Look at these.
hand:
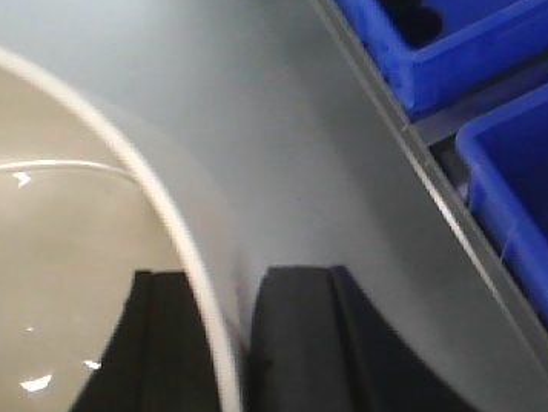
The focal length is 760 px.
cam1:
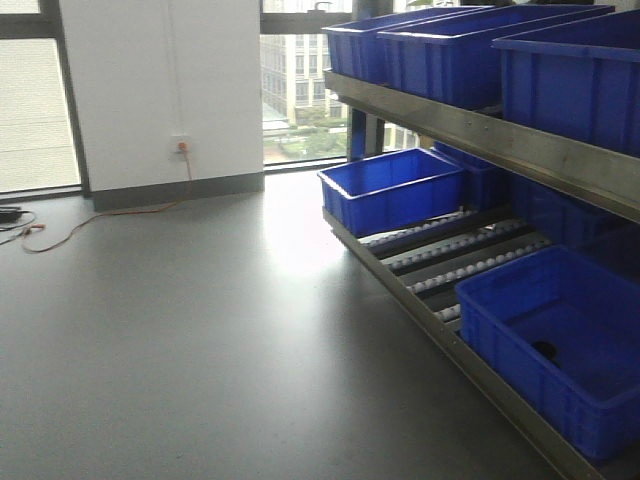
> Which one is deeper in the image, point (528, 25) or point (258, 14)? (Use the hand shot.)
Point (258, 14).
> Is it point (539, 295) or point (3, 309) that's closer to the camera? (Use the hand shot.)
Point (3, 309).
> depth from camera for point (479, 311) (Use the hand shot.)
40.9 inches.
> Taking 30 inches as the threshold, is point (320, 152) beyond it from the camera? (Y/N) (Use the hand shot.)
Y.
